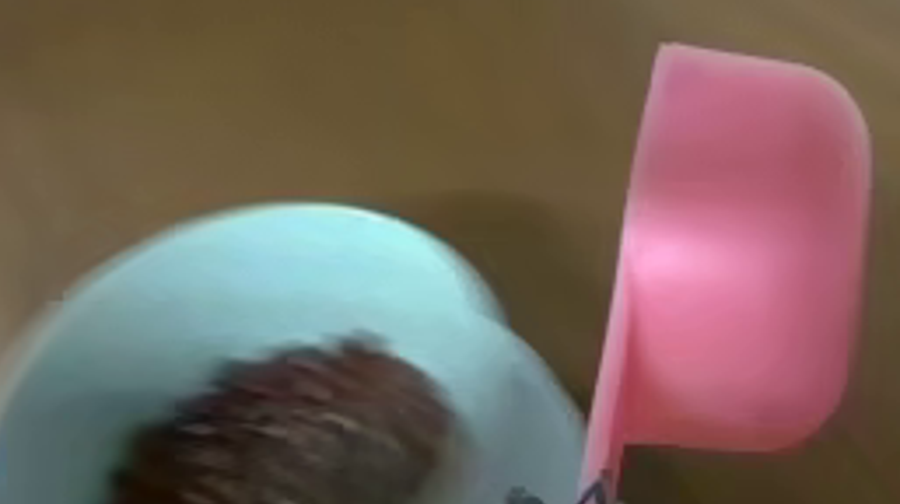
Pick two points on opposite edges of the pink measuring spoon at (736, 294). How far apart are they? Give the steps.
Actual size ≈ 4.2 cm
Edges: (710, 448), (776, 62)
Size in the image = sqrt((776 - 710)^2 + (448 - 62)^2) = 392 px
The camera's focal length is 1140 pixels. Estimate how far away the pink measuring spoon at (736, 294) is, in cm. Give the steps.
Depth = focal length * actual size / size in the image = 1140 * 4.2 / 392 = 12.2 cm
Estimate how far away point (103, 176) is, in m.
0.449
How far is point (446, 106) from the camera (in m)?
0.460
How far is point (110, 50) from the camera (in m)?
0.510
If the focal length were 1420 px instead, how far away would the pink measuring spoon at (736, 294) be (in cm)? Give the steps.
Depth = focal length * actual size / size in the image = 1420 * 4.2 / 392 = 15.2 cm
